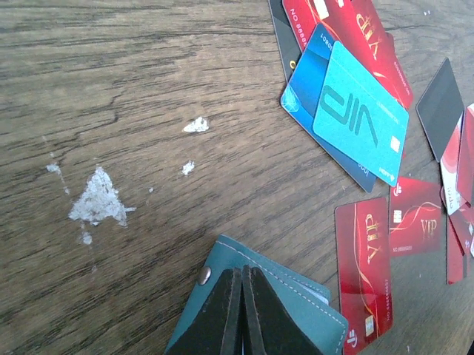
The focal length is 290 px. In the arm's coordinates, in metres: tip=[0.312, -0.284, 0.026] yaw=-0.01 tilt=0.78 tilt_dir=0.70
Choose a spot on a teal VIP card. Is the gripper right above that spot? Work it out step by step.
Teal VIP card: pixel (359, 118)
Where the gripper would land: (213, 273)
Error right in the image ~ 0.094 m
Error up in the image ~ 0.071 m
Image right, in the arm's axes = (cos(yaw), sin(yaw)) = (cos(-0.01), sin(-0.01)) = (1.000, -0.010)
Image up, in the arm's axes = (-sin(yaw), cos(yaw)) = (0.010, 1.000)
Move = error right * image right + error up * image up = 0.094 * (1.000, -0.010) + 0.071 * (0.010, 1.000) = (0.095, 0.070) m
Target = tip + move = (0.312, -0.284) + (0.095, 0.070) = (0.407, -0.214) m
Distance to move = sqrt(0.095**2 + 0.070**2) = 0.118 m
Lined up (within 0.02 m)? 0.118 >= 0.02, so no
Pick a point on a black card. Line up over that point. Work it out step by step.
Black card: pixel (289, 47)
Where the gripper would land: (213, 273)
Error right in the image ~ 0.041 m
Error up in the image ~ 0.098 m
Image right, in the arm's axes = (cos(yaw), sin(yaw)) = (cos(-0.01), sin(-0.01)) = (1.000, -0.010)
Image up, in the arm's axes = (-sin(yaw), cos(yaw)) = (0.010, 1.000)
Move = error right * image right + error up * image up = 0.041 * (1.000, -0.010) + 0.098 * (0.010, 1.000) = (0.042, 0.098) m
Target = tip + move = (0.312, -0.284) + (0.042, 0.098) = (0.354, -0.186) m
Distance to move = sqrt(0.042**2 + 0.098**2) = 0.107 m
Lined up before the move (within 0.02 m)? 0.107 >= 0.02, so no
